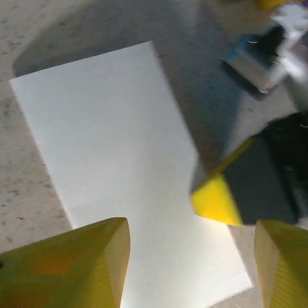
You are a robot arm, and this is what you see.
Is the paper at [112, 157] less than 4 inches from the gripper's fingertips?
1. Yes 2. No
2
